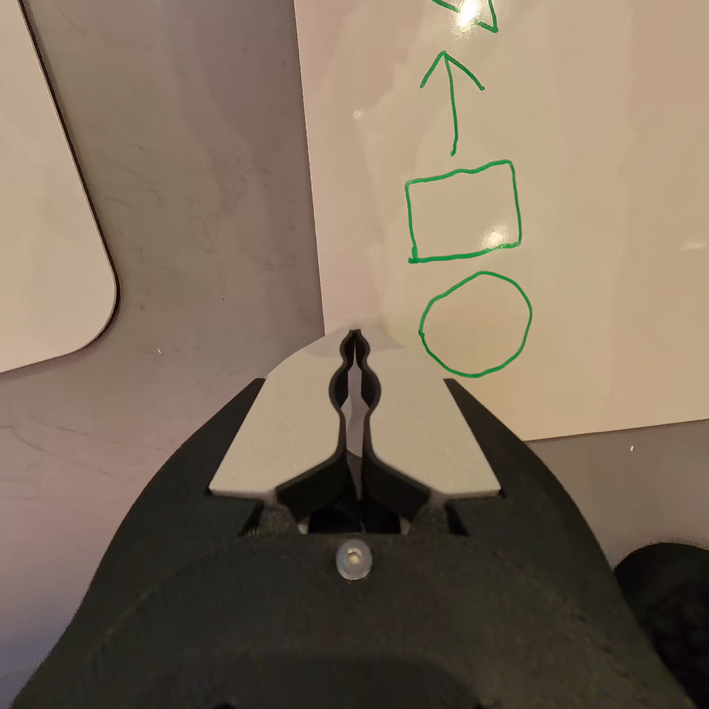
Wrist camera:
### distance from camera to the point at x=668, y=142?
16.0 cm

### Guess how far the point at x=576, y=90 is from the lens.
15.4 cm

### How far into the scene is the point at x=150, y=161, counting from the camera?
13.7 cm

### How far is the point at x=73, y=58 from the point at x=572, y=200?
24.5 cm

